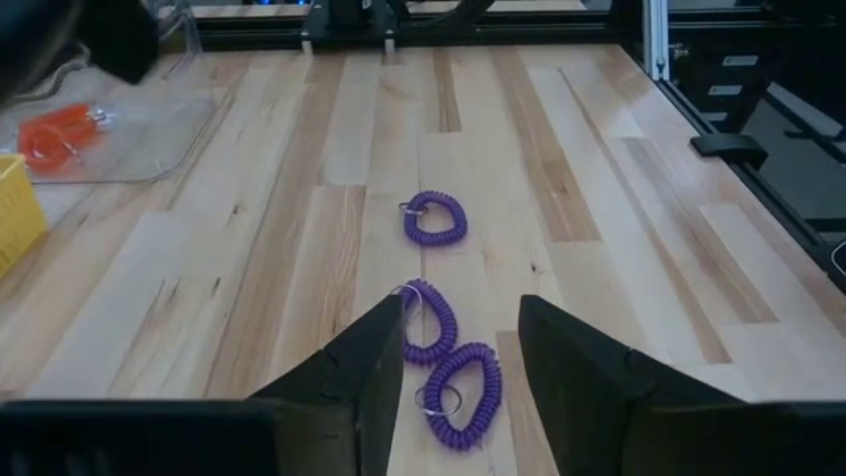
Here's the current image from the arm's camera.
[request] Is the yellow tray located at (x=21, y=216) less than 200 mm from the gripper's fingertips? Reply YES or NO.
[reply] NO.
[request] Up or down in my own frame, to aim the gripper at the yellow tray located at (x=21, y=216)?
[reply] Down.
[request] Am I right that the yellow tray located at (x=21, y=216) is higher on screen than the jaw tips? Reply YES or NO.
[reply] YES.
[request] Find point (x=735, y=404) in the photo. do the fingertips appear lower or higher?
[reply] Higher.
